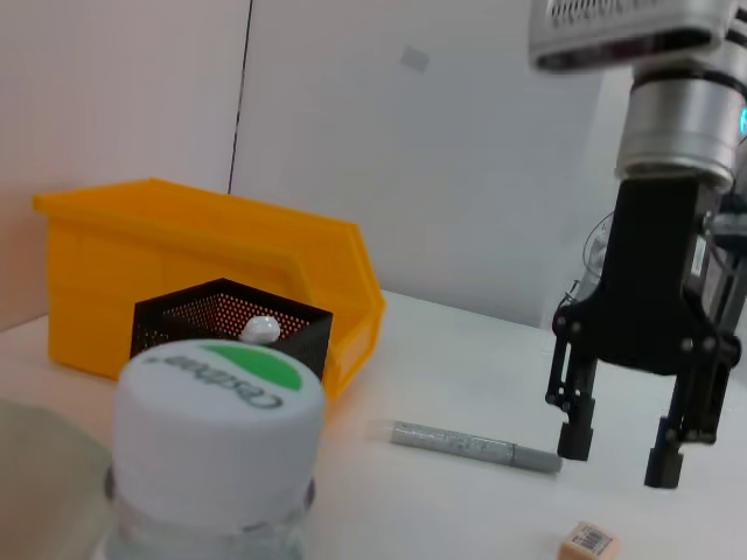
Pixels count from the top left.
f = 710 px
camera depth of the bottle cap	4.0 inches.
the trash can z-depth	17.8 inches.
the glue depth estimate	18.4 inches.
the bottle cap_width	1.2 inches.
